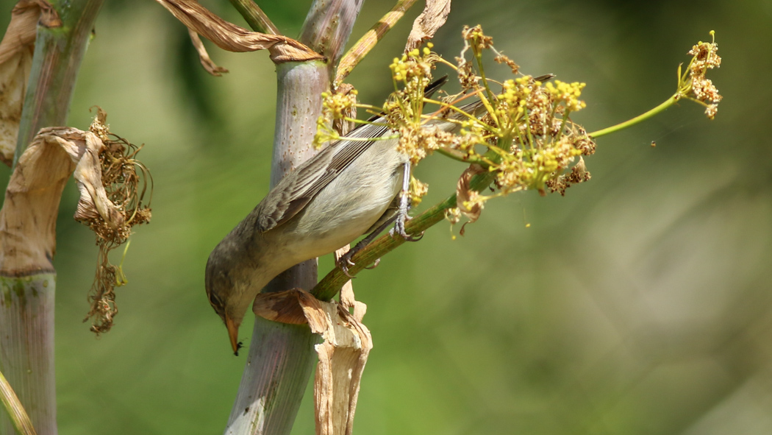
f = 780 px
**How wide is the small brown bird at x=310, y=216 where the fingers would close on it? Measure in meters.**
0.039 m, roughly.

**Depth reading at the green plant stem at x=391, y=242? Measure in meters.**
That's 0.227 m.

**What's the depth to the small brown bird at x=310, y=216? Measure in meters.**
Approximately 0.284 m.

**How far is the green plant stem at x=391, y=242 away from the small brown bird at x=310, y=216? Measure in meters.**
Estimated: 0.065 m.

